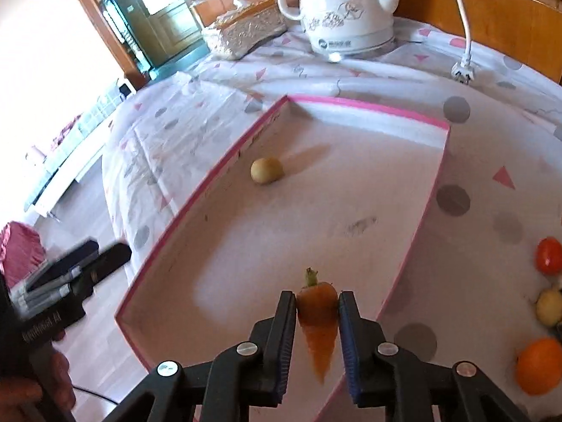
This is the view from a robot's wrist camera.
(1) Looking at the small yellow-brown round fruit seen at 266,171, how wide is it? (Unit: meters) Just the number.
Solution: 0.030
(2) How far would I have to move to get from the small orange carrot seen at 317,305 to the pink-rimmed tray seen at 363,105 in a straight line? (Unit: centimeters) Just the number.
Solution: 20.6
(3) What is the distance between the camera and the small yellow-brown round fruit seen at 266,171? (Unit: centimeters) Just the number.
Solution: 22.8
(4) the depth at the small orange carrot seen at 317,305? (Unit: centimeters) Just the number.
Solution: 11.1
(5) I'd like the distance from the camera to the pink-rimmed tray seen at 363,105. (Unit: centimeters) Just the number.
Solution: 23.7
